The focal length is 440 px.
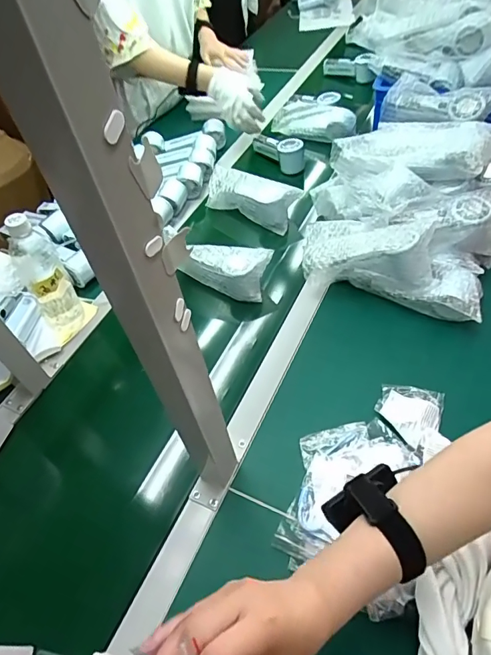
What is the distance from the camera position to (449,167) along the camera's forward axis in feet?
2.283

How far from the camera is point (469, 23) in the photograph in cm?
73.7

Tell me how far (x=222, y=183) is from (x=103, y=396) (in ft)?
1.606

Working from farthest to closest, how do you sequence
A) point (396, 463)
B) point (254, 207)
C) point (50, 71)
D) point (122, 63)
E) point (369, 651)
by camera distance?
point (122, 63) → point (254, 207) → point (396, 463) → point (369, 651) → point (50, 71)

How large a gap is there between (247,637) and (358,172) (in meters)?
0.731

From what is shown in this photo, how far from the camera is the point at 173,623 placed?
29.2cm

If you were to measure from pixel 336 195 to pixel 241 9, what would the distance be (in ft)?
3.471

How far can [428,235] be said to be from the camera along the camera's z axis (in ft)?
2.160

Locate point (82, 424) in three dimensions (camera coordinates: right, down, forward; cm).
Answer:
(-31.0, 18.4, 84.1)

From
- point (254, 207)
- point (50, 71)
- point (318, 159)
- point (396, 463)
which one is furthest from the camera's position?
point (318, 159)

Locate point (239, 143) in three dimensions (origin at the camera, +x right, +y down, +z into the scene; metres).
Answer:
(-0.014, -0.406, 0.978)

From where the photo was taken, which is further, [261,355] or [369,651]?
[261,355]

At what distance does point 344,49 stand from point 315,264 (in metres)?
0.946

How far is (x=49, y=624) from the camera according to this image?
760 millimetres

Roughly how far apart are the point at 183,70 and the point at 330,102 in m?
0.350

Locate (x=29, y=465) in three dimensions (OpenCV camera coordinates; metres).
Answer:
(-0.355, 0.226, 0.727)

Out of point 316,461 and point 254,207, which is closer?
point 316,461

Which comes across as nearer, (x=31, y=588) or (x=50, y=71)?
(x=50, y=71)

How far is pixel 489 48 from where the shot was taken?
0.741 metres

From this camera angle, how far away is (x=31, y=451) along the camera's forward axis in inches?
28.51

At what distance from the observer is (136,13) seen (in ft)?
3.011

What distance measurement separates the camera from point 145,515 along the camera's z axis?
1.021 m

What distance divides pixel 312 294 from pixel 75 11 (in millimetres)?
609
